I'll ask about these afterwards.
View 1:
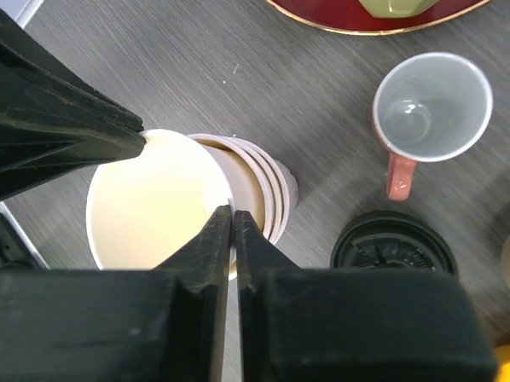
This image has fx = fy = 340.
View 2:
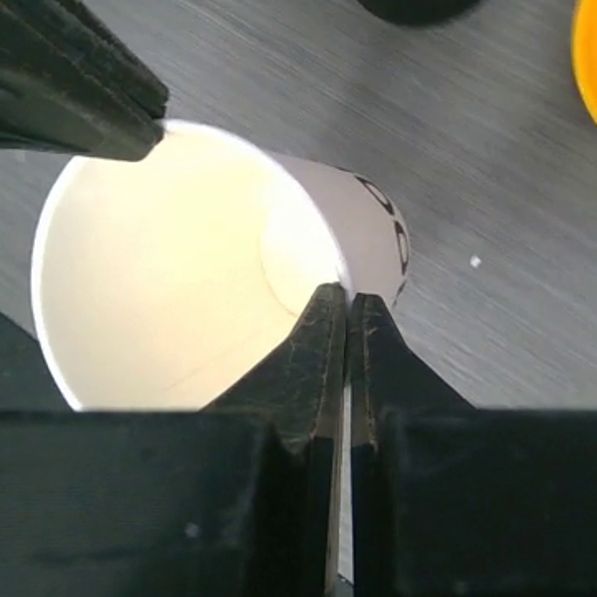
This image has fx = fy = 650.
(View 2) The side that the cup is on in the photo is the left.
